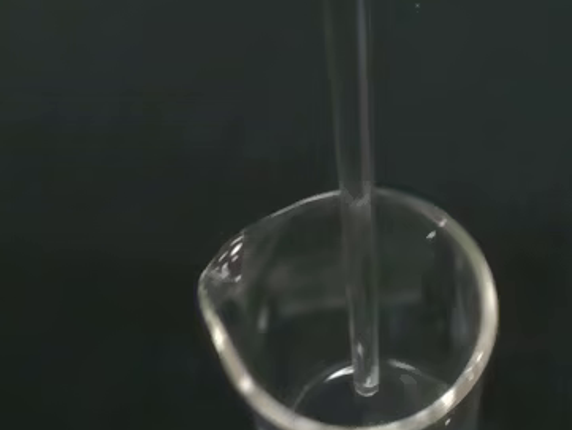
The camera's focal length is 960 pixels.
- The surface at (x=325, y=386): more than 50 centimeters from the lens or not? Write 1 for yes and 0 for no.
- 0
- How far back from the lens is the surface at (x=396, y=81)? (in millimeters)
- 399 millimeters.
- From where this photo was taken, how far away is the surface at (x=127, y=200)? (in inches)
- 15.1 inches.
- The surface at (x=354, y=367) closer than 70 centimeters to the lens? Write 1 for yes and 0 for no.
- 1
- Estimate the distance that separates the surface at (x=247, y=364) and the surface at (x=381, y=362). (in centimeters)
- 7.6 centimeters.
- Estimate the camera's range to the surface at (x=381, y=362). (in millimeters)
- 306 millimeters.
